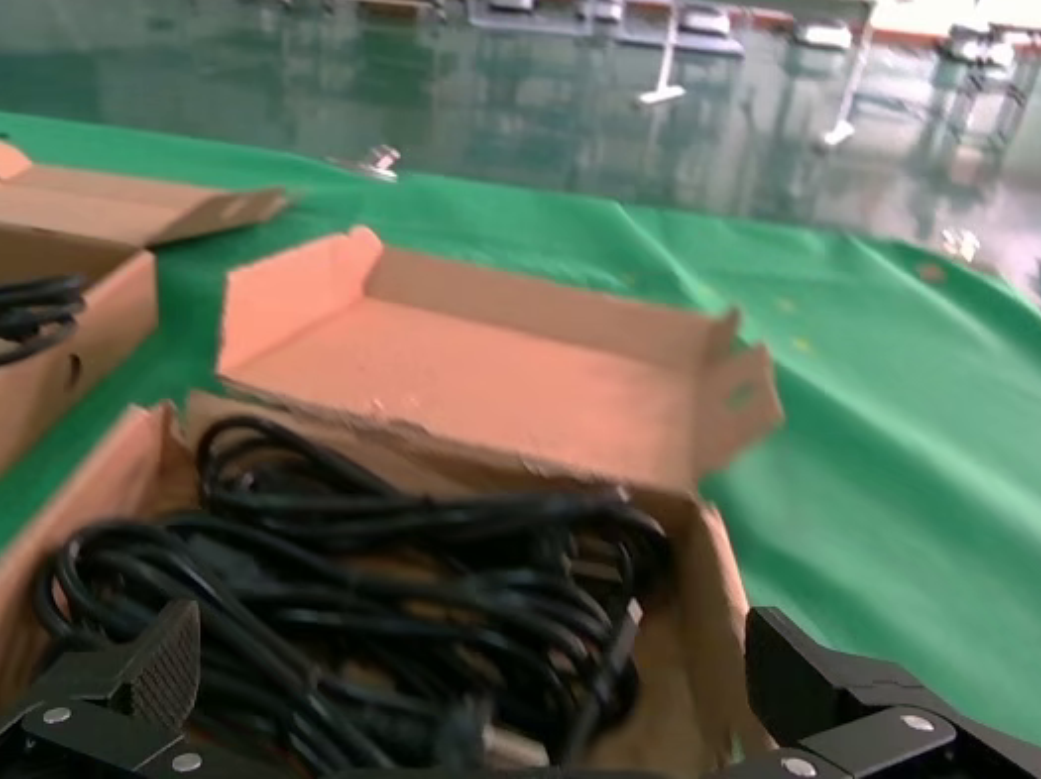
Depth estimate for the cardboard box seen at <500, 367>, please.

44.6 centimeters

